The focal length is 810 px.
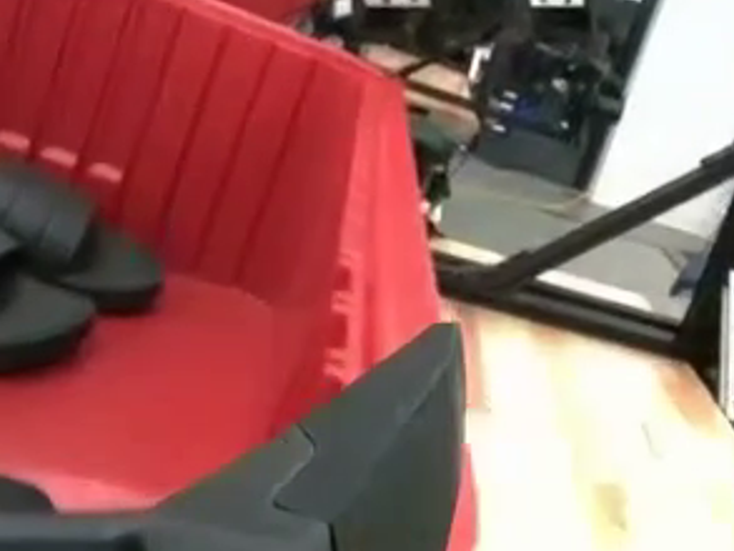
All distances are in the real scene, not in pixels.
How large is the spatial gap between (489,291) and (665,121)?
4857mm

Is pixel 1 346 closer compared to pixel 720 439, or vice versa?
pixel 1 346

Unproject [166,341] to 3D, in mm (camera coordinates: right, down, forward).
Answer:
(-122, 41, 551)

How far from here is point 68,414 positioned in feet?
1.509

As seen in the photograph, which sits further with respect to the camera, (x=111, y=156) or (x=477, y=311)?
(x=477, y=311)

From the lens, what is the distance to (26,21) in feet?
1.895

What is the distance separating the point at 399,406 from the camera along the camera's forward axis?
8.1 centimetres

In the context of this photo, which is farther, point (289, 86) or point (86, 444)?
point (289, 86)

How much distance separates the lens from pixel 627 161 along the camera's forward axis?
208.35 inches

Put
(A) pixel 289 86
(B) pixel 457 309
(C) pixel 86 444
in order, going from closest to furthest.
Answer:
(C) pixel 86 444 → (A) pixel 289 86 → (B) pixel 457 309

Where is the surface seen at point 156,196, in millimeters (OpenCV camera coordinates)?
(-142, -56, 602)

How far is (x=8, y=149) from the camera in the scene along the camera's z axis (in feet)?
1.990

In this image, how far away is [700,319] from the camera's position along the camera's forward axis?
80.8 cm

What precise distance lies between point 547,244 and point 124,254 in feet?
1.332

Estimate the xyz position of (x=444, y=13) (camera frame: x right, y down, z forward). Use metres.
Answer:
(0.057, -0.191, 0.583)

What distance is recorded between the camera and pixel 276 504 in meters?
0.065

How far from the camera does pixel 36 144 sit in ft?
1.981

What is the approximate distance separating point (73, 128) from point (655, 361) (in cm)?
55.7

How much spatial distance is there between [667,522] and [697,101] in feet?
16.945

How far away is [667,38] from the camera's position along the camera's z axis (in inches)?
197.92

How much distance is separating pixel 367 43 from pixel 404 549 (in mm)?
601

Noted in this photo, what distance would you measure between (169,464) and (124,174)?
236mm

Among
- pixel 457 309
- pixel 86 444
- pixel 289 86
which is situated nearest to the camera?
pixel 86 444
